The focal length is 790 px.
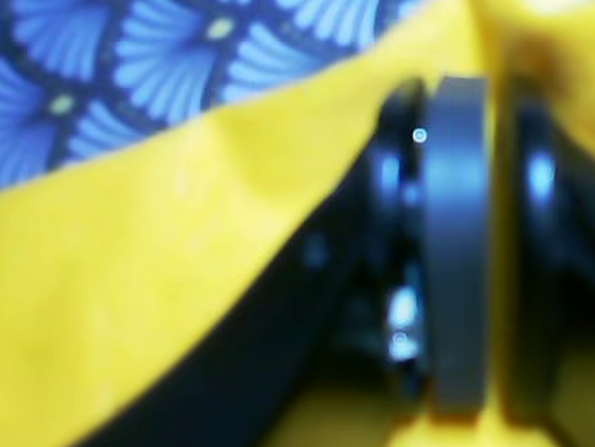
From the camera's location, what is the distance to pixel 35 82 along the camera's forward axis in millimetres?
182

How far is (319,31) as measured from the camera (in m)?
0.152

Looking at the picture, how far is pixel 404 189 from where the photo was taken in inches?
3.76

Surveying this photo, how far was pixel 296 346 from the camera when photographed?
75mm

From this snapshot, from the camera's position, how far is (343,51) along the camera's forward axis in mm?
149

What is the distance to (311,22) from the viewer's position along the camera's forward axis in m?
0.153

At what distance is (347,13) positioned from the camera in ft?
0.490

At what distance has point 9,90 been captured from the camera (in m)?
0.184

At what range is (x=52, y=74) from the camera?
0.590ft
